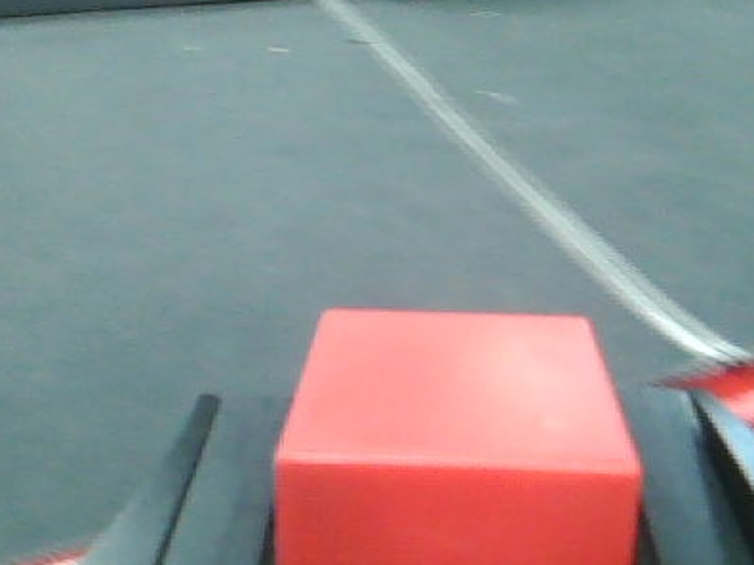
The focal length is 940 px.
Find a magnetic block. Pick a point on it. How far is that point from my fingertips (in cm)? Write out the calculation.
Where the fingertips would meet: pixel (441, 428), depth ≈ 12.0 cm
Magnetic block: pixel (457, 487), depth ≈ 8.3 cm
Forward = object depth - fingertip depth = 8.3 - 12.0 = -3.7 cm
Right of the fingertips ≈ 0.1 cm
Down from the fingertips ≈ -0.4 cm
Straight-line distance = sqrt(forward^2 + right^2 + down^2) = sqrt((-3.7)^2 + 0.1^2 + (-0.4)^2) = 3.7 cm
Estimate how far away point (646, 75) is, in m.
0.990
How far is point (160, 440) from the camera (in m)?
0.474
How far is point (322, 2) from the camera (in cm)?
122.8
